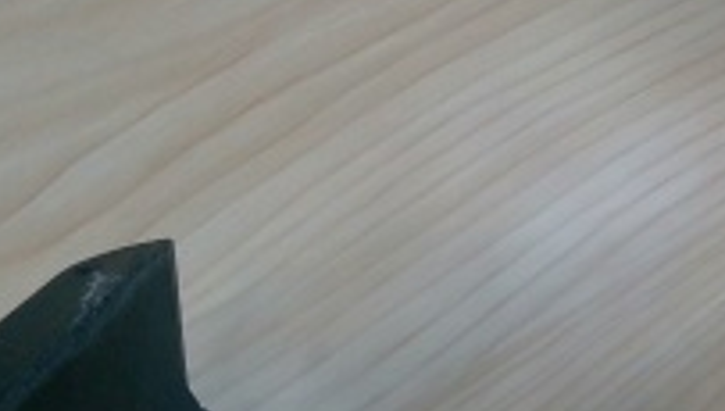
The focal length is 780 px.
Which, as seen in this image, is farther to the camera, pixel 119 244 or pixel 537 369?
pixel 119 244

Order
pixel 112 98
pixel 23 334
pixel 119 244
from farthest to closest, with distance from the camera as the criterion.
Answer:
1. pixel 112 98
2. pixel 119 244
3. pixel 23 334

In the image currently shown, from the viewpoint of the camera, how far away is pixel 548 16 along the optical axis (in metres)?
0.177

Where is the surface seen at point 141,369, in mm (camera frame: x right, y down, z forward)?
(-24, 18, 85)

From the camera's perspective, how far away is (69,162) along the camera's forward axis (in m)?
0.161

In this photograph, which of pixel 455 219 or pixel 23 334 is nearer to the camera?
pixel 23 334

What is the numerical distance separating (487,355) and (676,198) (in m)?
0.051

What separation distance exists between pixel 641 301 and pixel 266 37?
100 mm

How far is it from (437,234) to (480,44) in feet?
0.167

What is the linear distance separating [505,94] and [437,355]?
0.062 meters

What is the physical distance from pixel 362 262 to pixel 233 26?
0.229 feet

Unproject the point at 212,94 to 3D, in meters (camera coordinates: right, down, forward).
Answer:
(-0.031, -0.023, 0.169)

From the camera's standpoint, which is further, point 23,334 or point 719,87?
point 719,87

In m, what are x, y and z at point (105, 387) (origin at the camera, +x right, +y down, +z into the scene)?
(-0.025, 0.018, 0.078)

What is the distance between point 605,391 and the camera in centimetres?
12.4

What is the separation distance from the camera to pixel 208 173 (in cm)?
15.7

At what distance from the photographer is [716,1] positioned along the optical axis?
17.7 centimetres

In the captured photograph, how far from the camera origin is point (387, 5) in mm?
182

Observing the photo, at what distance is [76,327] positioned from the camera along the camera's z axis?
7.7cm

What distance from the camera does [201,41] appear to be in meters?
0.179

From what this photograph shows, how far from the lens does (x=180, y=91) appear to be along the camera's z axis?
17.0cm

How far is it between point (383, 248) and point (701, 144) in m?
0.069

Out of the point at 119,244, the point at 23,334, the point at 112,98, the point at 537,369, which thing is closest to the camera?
the point at 23,334
